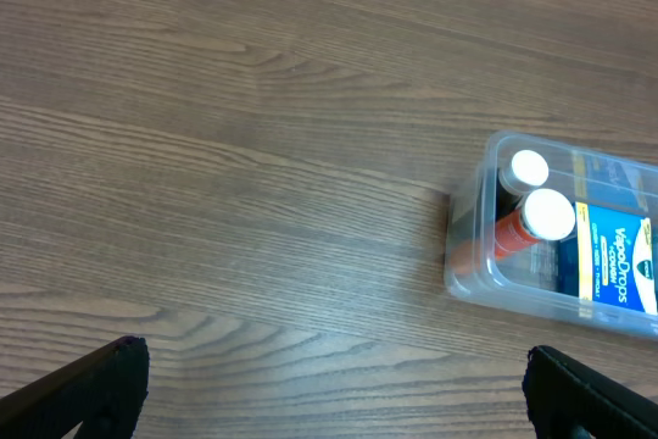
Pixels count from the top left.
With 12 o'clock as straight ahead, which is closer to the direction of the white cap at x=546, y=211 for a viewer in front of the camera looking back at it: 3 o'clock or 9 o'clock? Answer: 9 o'clock.
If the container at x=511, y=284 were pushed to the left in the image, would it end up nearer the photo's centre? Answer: Yes.
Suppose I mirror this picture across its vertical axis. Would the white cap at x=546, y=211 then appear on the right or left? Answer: Left.
